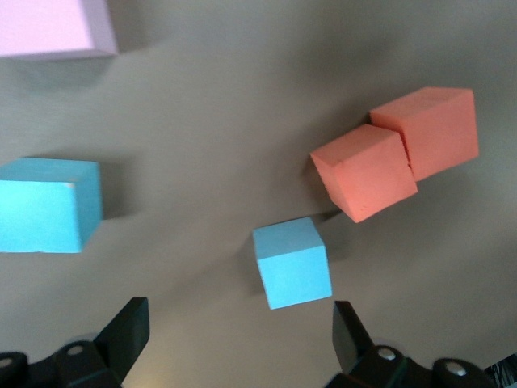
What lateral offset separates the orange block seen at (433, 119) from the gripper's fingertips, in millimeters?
right by 151 millimeters
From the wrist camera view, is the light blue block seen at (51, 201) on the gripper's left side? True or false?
true
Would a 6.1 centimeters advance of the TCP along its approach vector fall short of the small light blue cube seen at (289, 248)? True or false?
true
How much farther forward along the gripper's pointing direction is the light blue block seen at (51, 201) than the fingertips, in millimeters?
approximately 67 millimeters
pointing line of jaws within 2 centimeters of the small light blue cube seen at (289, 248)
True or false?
false
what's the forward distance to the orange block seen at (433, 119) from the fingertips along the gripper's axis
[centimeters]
approximately 10.0 centimeters
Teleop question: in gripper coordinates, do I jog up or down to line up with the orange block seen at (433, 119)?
up
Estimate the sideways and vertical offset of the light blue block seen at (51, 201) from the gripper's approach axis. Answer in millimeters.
left by 143 millimeters and up by 54 millimeters
